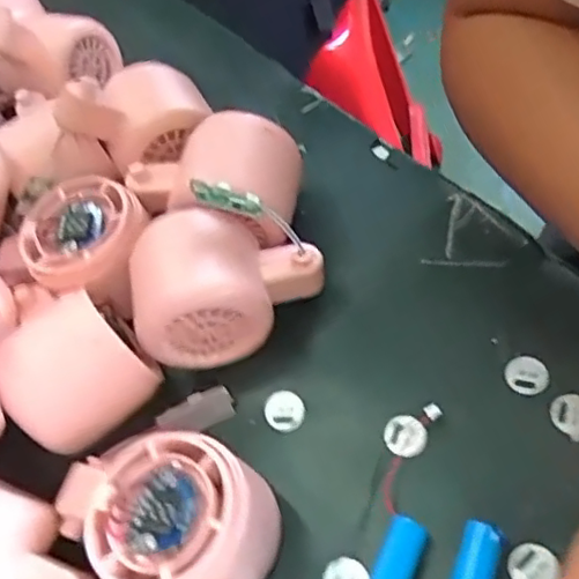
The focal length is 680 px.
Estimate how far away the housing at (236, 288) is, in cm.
30.4
